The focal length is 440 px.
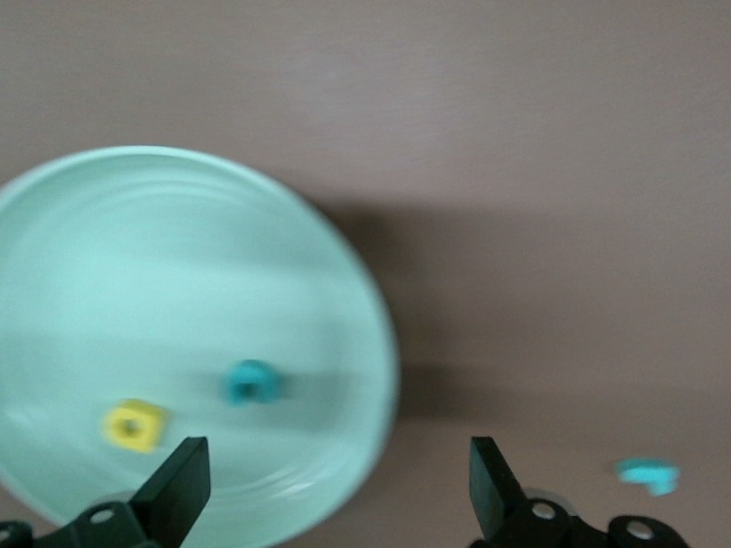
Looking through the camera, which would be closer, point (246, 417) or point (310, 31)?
point (310, 31)

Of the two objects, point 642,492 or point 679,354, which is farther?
point 642,492

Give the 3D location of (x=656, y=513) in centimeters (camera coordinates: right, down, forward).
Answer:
(15.9, 13.0, 24.4)

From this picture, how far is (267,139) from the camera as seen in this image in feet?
0.638

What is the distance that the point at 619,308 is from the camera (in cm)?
21.4

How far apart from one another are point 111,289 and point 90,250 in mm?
20

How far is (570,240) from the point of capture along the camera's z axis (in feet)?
0.675

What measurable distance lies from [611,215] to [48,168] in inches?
9.39

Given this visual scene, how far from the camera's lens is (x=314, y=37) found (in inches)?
7.26

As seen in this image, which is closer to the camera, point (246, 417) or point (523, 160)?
point (523, 160)

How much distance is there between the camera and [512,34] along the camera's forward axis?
18.4 cm

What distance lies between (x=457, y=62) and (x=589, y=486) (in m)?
0.228

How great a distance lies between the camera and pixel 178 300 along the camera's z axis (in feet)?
0.680

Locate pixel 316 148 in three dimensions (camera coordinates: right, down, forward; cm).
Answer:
(-2.3, -5.7, 19.5)

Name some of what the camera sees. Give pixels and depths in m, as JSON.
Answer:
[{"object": "green plate", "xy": [173, 285], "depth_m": 0.205}, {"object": "teal letter", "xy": [251, 381], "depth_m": 0.214}, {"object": "yellow letter", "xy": [134, 425], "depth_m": 0.222}]

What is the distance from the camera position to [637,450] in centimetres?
23.3

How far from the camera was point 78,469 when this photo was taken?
22.0 centimetres

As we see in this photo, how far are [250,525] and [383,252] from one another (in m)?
0.152
